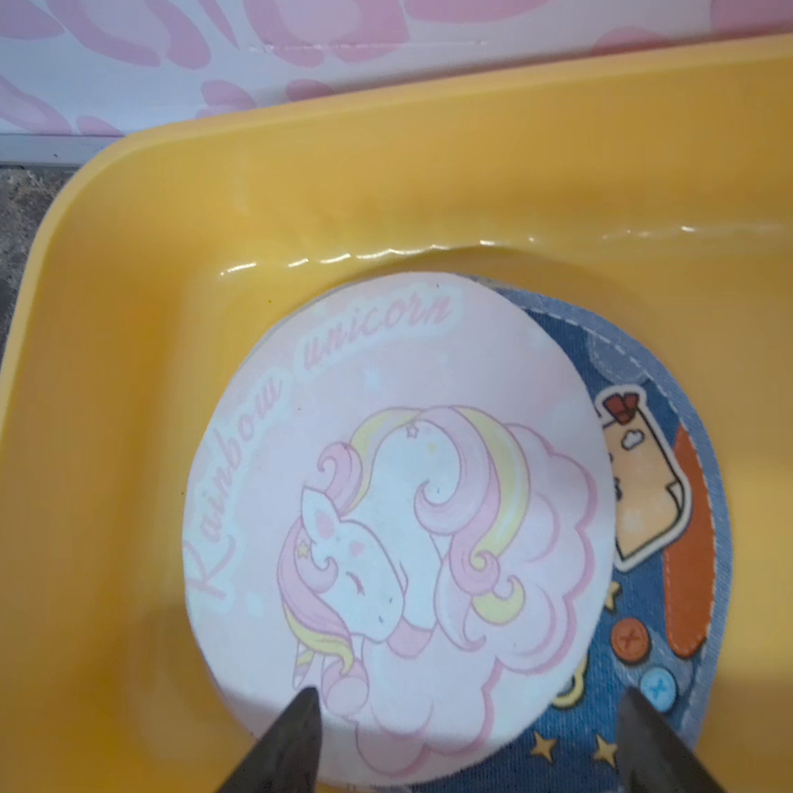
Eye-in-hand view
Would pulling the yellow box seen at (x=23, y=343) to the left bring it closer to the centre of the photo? no
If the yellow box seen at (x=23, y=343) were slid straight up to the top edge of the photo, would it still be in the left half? yes
